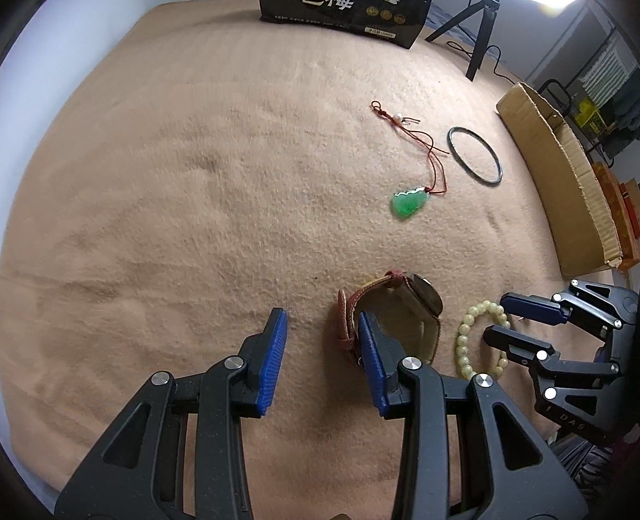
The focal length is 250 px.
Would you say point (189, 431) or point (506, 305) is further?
point (506, 305)

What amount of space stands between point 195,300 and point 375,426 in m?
0.121

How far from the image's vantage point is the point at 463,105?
0.221 meters

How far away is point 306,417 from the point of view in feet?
0.366

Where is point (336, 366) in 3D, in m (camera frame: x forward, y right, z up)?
(0.122, 0.009, -0.056)

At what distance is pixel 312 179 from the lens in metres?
0.150

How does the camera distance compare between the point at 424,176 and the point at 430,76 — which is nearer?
the point at 424,176

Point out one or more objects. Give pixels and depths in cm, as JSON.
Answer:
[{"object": "wristwatch", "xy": [404, 305], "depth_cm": 13.5}]

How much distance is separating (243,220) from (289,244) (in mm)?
30

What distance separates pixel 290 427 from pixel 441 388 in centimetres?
8.4

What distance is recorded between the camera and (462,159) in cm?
18.2

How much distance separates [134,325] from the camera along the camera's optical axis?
4.21 inches

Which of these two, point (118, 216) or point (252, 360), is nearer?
point (252, 360)

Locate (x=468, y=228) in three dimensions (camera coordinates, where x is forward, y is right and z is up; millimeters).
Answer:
(161, 111, 22)

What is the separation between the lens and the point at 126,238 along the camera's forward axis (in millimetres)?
118

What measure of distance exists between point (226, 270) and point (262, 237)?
2.7 cm

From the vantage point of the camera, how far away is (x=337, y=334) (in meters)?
0.127

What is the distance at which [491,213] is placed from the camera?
17.1 centimetres
